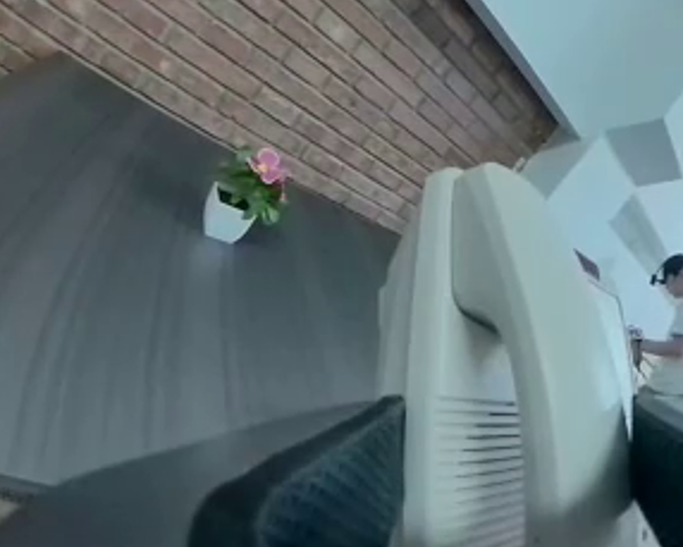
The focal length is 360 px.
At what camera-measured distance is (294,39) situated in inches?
31.66

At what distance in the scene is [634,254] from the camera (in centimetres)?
171.2

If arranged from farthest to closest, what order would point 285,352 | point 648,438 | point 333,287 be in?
point 333,287
point 285,352
point 648,438

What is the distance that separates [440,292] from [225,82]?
0.921 meters

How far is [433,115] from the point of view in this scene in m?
0.976

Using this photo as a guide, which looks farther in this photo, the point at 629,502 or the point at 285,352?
the point at 285,352

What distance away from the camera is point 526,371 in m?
0.078

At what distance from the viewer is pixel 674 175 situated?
2.917ft

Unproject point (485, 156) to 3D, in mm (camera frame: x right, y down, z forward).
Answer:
(458, -392, 1092)

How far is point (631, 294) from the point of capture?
6.621 ft

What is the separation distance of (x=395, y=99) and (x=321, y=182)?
31.3cm

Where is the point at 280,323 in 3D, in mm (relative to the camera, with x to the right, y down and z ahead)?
(-89, 72, 566)

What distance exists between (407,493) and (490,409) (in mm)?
33

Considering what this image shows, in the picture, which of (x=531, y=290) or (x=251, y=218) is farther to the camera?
(x=251, y=218)

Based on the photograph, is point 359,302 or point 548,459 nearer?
point 548,459

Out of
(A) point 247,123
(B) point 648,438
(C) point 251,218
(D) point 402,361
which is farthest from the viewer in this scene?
(A) point 247,123

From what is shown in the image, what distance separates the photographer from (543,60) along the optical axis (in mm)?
768

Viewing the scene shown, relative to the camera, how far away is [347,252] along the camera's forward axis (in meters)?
0.886

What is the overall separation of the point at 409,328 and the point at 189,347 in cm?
40.0

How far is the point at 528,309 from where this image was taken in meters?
0.081

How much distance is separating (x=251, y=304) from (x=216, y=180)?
0.699 feet

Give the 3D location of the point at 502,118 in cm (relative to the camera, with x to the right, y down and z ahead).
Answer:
(48.6, -50.6, 101.0)
